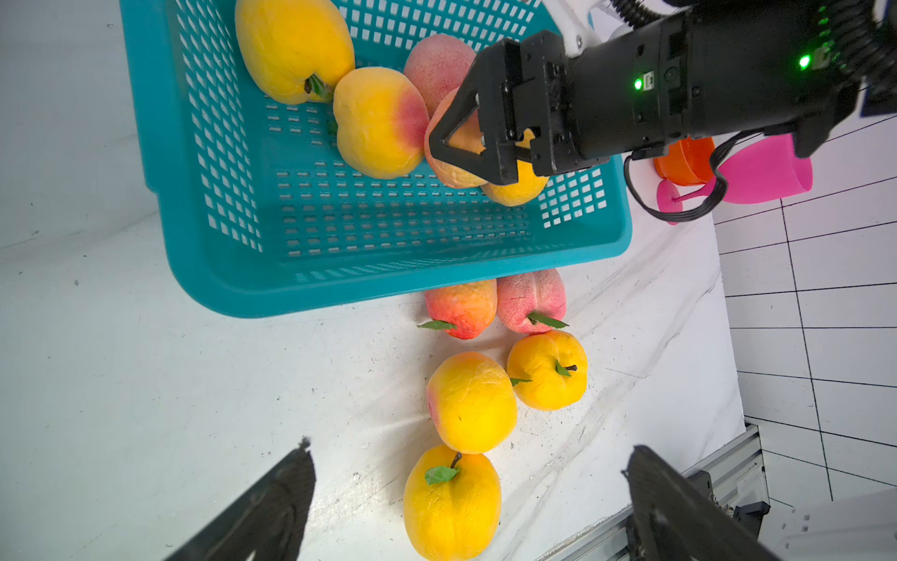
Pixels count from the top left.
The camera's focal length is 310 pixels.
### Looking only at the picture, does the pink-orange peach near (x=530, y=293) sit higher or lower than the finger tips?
higher

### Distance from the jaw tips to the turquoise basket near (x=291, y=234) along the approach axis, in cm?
roughly 18.4 cm

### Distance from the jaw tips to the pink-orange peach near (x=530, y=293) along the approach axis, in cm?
roughly 19.3 cm

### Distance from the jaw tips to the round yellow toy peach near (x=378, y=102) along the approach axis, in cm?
roughly 20.1 cm

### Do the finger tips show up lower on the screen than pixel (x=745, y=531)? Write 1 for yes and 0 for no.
0

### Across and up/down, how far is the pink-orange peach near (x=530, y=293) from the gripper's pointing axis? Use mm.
65 mm right and 53 mm down

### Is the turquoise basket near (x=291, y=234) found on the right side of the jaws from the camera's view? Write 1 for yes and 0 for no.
0

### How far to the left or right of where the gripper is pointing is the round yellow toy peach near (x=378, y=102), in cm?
6.0 cm left

